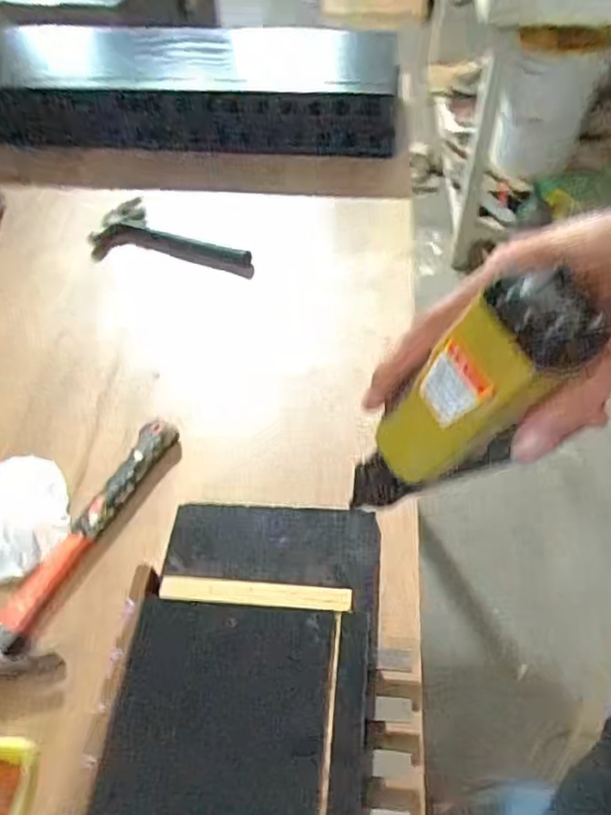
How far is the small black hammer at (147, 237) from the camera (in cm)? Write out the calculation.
Edges: (89, 234), (252, 255)
Physical span parallel to the image plane ≈ 20.7 cm
Span in the image = √((252 − 89)² + (255 − 234)²) = 164 px
Focal length ≈ 610 px
Distance = focal length × physical span ÷ span in the image = 610 × 20.7 ÷ 164 = 77.0 cm
